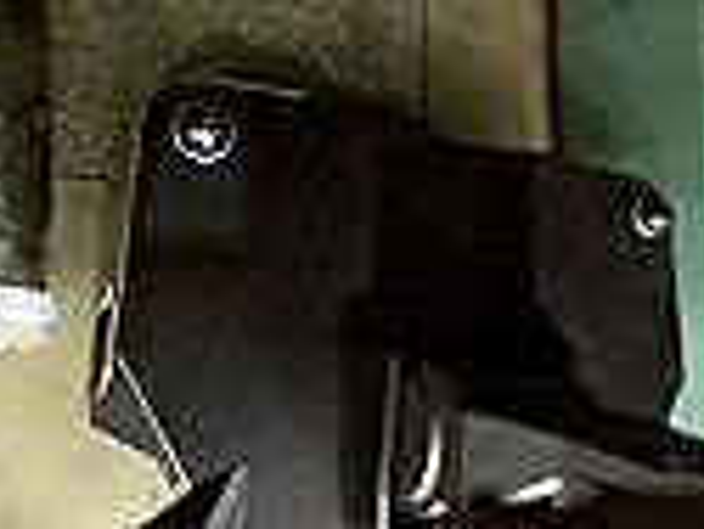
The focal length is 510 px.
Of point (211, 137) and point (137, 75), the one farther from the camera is point (137, 75).
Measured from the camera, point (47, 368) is 62 cm away.
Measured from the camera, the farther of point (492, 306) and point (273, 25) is point (273, 25).
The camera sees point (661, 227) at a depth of 63 cm.
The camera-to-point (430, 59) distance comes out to 87 cm.
